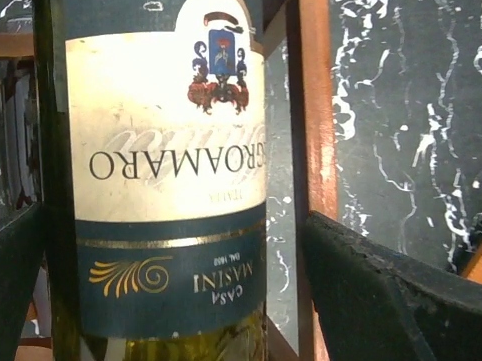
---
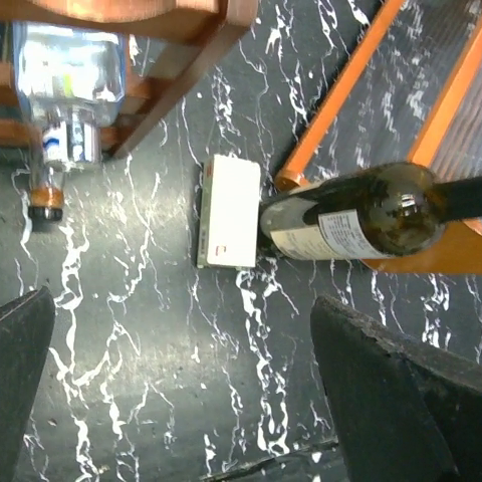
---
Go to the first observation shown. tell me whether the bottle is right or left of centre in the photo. left
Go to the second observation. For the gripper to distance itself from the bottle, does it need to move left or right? left
